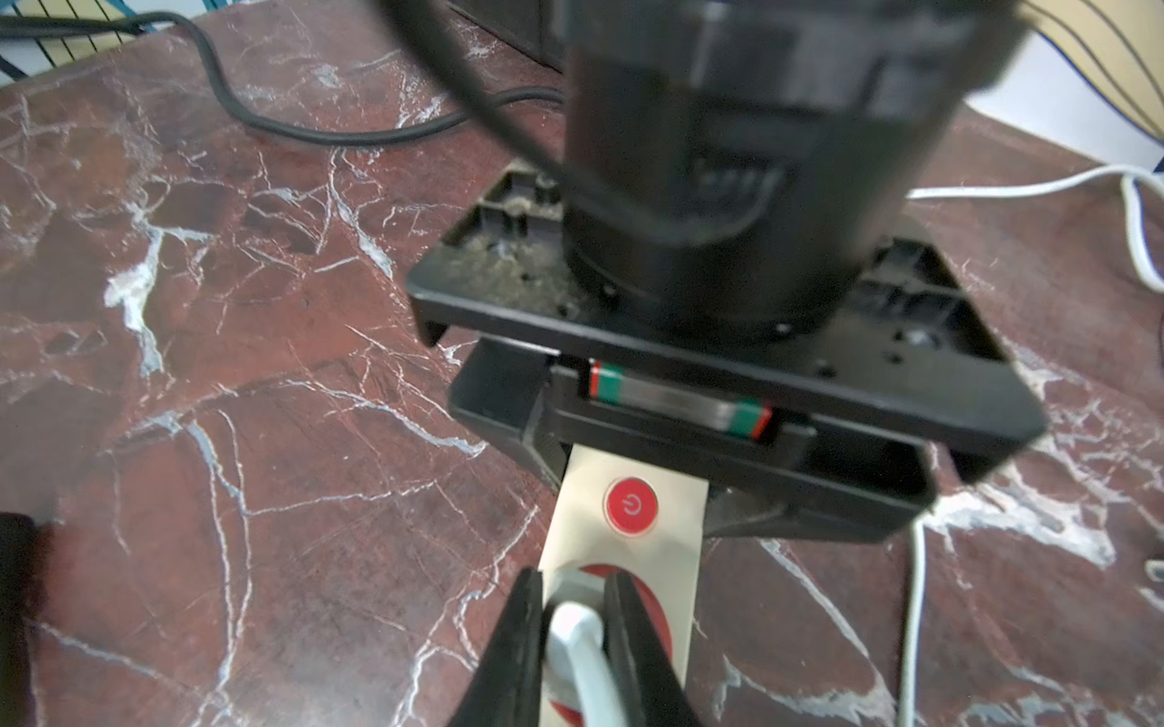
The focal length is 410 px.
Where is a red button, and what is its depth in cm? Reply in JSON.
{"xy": [632, 506], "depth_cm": 12.8}
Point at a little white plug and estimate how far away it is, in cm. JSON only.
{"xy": [576, 657], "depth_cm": 6.9}
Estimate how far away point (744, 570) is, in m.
0.148
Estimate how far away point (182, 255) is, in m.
0.206
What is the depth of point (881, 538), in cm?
7.6
